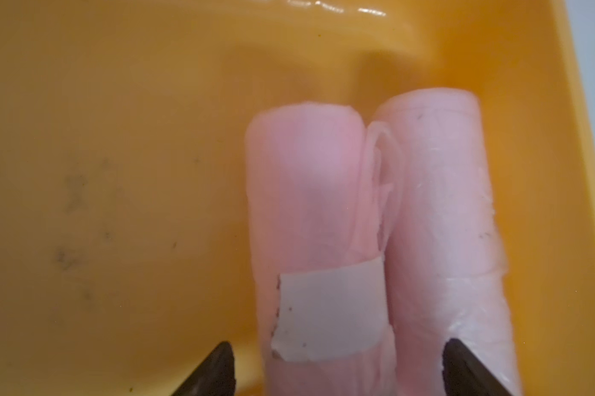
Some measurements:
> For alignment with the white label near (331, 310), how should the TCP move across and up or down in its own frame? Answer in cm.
0.1 to the left, 2.1 up
